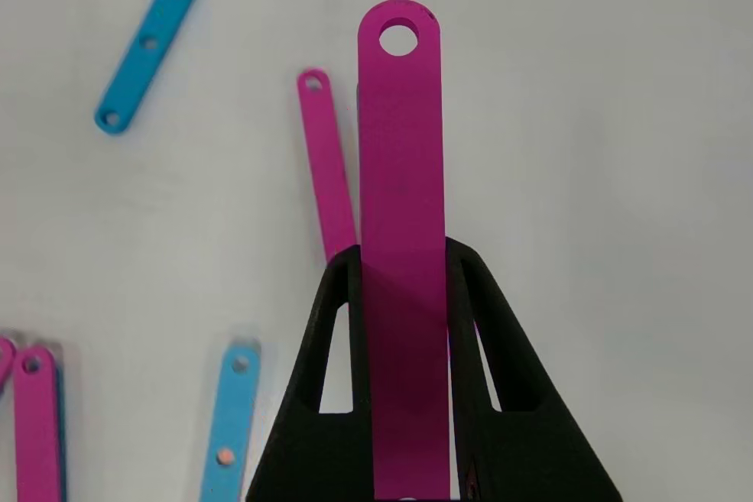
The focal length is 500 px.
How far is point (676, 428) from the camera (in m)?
0.303
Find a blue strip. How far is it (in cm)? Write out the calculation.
Location: (241, 357)
Edges: (209, 441), (246, 447)
Size in the image = √((246 − 209)² + (447 − 441)²) = 37 px
Actual size ≈ 2.0 cm
Depth = focal length × actual size / size in the image = 500 × 2.0 / 37 = 27.0 cm
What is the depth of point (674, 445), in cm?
30.2
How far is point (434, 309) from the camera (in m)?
0.123
